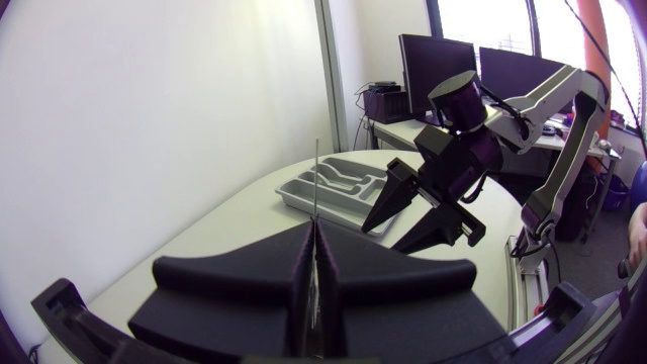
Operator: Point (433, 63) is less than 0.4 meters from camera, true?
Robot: No.
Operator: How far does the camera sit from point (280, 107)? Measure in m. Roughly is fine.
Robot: That's 1.03 meters.
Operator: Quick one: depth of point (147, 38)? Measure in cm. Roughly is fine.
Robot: Roughly 47 centimeters from the viewpoint.
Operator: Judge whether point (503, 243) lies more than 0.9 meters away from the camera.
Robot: No.
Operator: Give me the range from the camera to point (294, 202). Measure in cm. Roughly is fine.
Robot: 67 centimeters, roughly.
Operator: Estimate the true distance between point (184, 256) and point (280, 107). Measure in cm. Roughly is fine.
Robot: I get 75 centimeters.
